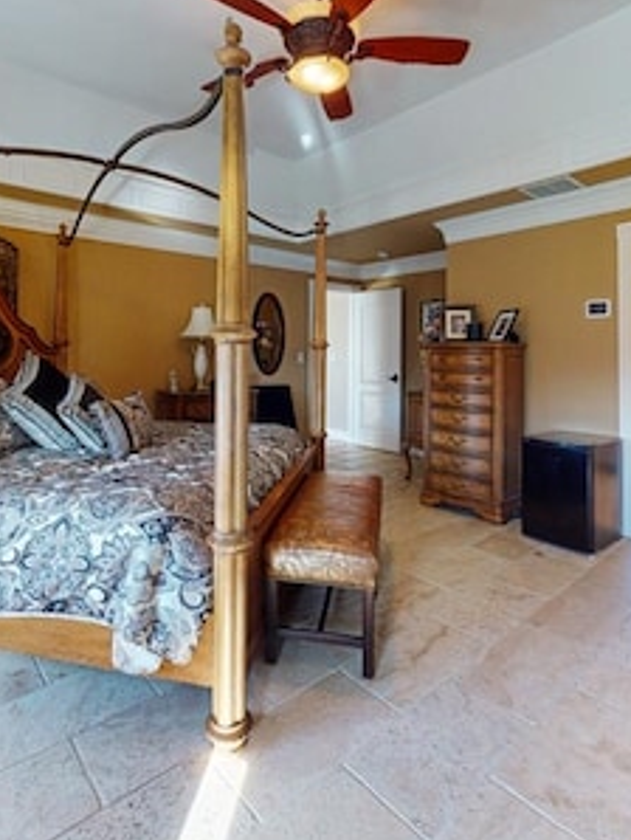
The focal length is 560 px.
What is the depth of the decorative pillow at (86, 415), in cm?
272.4
